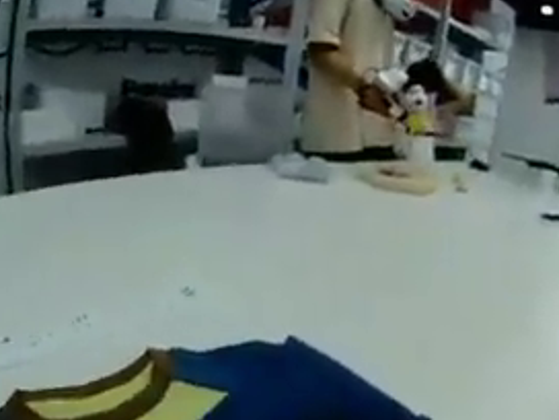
What's the depth of the spot at pixel <167, 363> in this frame? (in feet) -> 1.1 feet
Which sits further from the lens, the spot at pixel <539, 301> or the spot at pixel <504, 116>? -> the spot at pixel <504, 116>
How far away from the viewer does the spot at pixel <356, 38> sit? (in feet) -> 4.3 feet
The spot at pixel <247, 9>: more than 5 feet from the lens or not? -> yes
Estimate the distance between the camera and the spot at pixel <159, 66>. (in feet) -> 8.5 feet
Can you tell how far the spot at pixel <105, 116> is from the camera? (in feet) -> 7.4 feet
